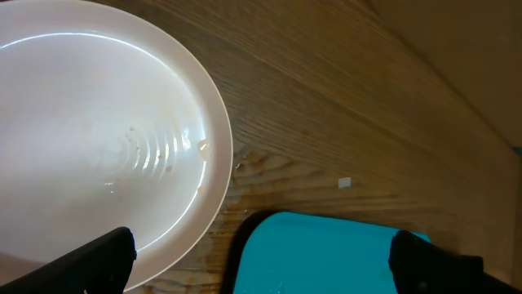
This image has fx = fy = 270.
Looking down from my wrist, is the plate @ (90, 139) off to my left? -> Yes
side-to-side offset of the small white scrap @ (345, 183) from fingertips -> The side offset from the fingertips to the small white scrap @ (345, 183) works out to 11.1 cm to the right.
Tool tip moves 20 cm along its heading. Still short of the plate @ (90, 139) afterwards? -> No
